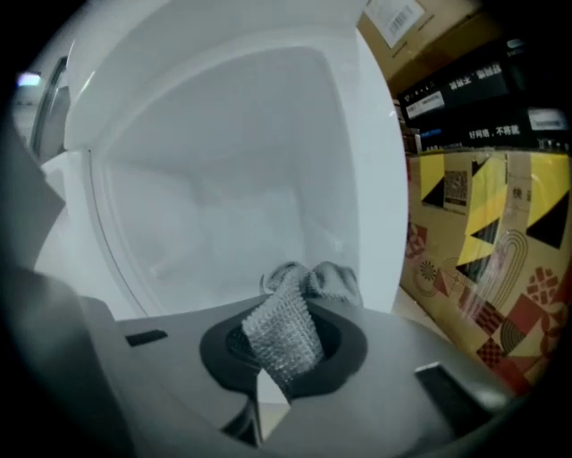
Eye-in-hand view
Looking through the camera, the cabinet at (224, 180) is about 0.221 meters away.
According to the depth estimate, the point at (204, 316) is 0.059 meters from the camera.
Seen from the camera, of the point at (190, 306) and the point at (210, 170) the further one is the point at (190, 306).
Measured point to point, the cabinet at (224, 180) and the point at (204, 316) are 0.219 meters apart.
